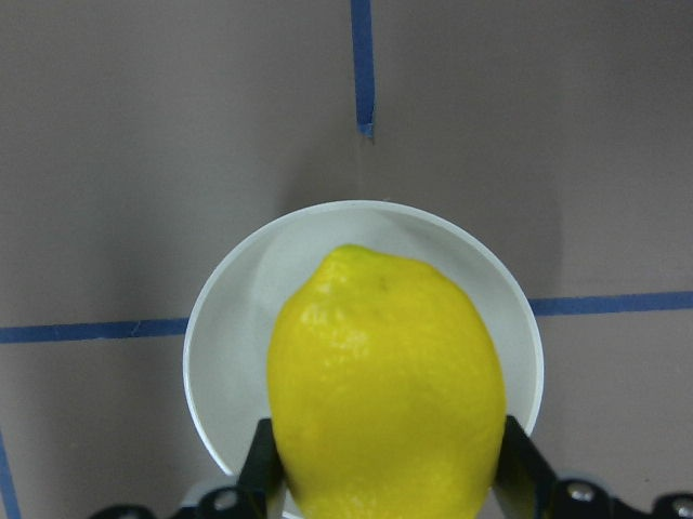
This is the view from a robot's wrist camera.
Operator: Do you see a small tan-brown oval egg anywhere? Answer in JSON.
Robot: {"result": false}
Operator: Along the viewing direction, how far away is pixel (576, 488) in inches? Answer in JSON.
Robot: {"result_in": 4.3}
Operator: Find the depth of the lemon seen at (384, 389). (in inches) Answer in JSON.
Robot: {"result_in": 4.7}
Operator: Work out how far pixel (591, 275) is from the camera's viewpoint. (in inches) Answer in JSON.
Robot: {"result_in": 10.5}
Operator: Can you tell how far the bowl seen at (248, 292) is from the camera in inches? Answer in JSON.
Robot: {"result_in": 9.6}
